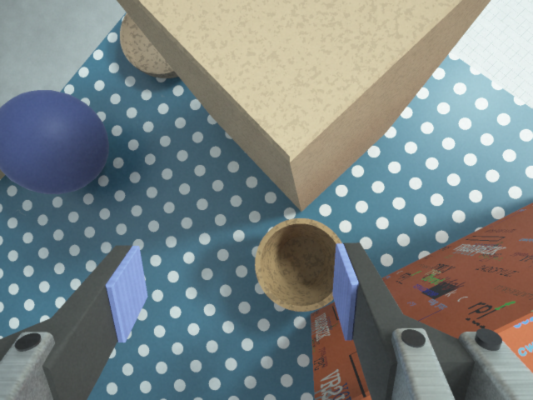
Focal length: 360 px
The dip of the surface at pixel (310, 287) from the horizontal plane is 77°.
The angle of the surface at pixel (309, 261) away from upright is 90°.
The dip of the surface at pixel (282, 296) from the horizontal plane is 81°.
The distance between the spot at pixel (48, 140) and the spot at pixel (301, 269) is 171 mm.
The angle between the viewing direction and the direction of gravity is 8°.
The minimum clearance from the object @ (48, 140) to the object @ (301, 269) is 119 mm.
